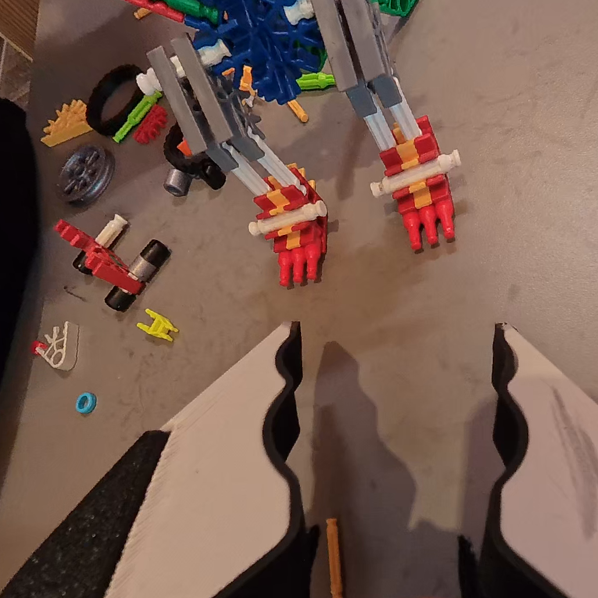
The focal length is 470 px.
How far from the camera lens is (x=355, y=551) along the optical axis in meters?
0.140

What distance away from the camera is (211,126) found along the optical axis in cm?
16.7

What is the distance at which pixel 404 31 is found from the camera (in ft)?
0.749

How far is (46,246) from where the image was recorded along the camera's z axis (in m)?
0.315

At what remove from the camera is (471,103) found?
0.191m

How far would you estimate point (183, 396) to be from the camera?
21.0 cm

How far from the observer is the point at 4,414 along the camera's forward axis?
271 millimetres

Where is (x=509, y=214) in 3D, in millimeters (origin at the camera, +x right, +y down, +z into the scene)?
(76, -29, 161)

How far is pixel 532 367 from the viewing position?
0.333ft

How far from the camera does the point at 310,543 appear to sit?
5.83 inches
